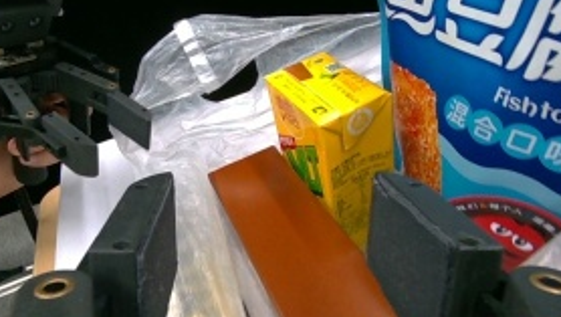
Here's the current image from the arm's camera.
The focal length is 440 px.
1. Would you say point (374, 126) is behind point (360, 21), depth-wise, from the camera's view? Return a boolean.
False
2. What's the camera depth reading for the box at (313, 273)? (in centimeters)
20.4
3. Report the point-to-point distance between point (360, 21) and the box at (313, 273). (in centimeters)
17.1
